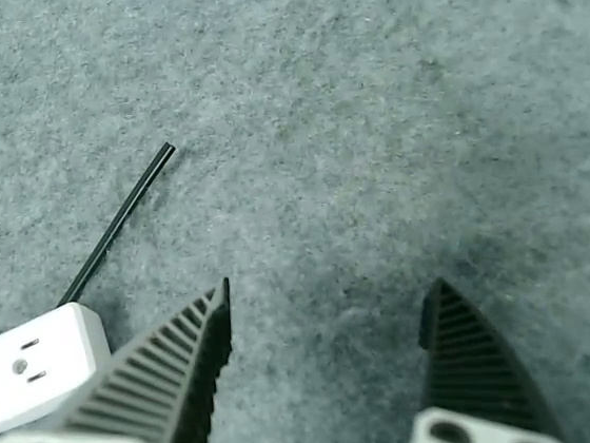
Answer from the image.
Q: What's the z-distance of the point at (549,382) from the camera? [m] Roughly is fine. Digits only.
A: 0.15
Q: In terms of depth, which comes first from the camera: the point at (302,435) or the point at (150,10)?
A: point at (302,435)
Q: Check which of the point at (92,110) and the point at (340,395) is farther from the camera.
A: point at (92,110)
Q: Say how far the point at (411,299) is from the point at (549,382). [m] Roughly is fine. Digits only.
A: 0.05
